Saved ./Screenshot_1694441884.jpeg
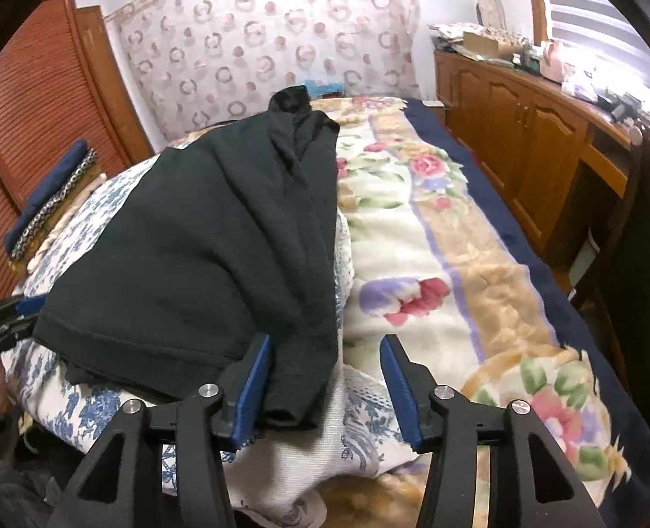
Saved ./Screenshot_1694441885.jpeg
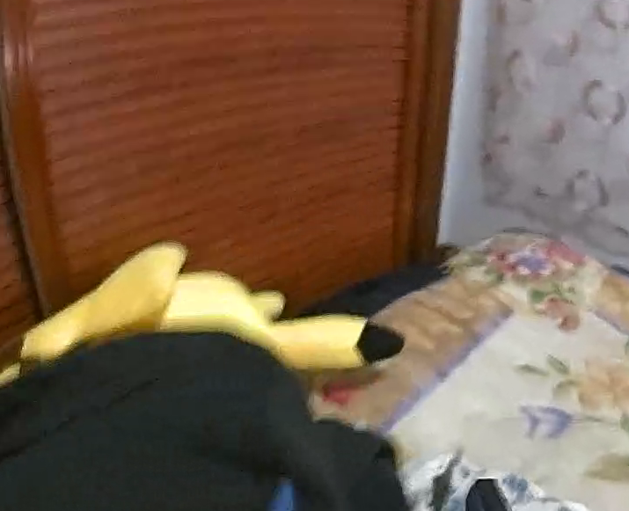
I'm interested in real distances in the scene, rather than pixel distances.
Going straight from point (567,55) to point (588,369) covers 123.3 centimeters.
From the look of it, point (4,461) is 13.6 centimeters from the camera.
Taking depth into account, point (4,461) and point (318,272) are 83.5 centimeters apart.
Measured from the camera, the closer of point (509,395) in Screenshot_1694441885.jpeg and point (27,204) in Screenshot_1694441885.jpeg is point (27,204) in Screenshot_1694441885.jpeg.
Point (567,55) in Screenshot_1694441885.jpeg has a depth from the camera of 158.8 centimeters.
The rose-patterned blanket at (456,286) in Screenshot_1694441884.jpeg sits 42.0 centimeters from the camera.
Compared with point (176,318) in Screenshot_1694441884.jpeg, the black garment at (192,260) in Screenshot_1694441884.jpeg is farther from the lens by 2.2 centimeters.
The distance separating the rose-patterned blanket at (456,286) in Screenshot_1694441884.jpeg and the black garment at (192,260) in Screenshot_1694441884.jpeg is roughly 40.7 centimeters.
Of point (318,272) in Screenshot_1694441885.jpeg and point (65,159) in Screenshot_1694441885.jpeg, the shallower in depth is point (65,159) in Screenshot_1694441885.jpeg.
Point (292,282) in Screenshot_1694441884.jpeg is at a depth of 13.3 centimeters.
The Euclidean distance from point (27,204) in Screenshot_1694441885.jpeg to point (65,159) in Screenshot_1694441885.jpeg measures 6.7 centimeters.
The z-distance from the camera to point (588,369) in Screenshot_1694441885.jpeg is 80.1 centimeters.
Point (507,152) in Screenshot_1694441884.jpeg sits 106.5 centimeters from the camera.
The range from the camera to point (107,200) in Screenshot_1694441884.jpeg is 35.6 centimeters.
